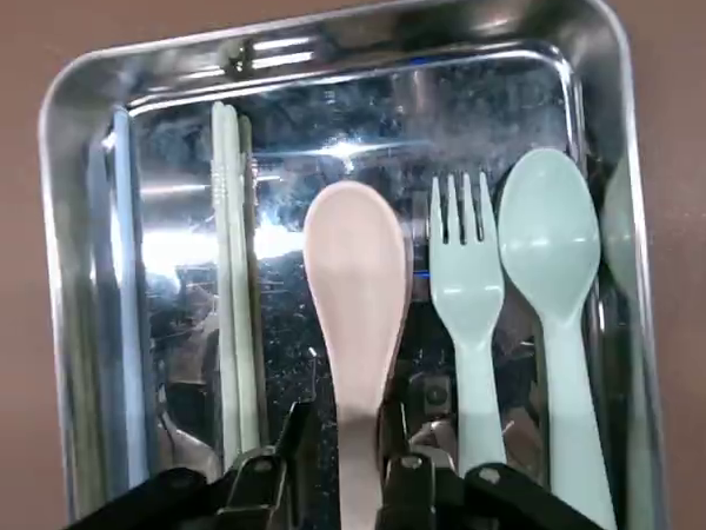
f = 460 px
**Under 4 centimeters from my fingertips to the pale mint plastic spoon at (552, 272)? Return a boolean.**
false

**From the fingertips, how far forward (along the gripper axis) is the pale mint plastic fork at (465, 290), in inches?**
0.3

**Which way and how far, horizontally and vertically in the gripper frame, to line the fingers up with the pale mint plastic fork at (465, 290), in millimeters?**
39 right / 44 up

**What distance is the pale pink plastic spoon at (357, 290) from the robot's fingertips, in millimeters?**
46

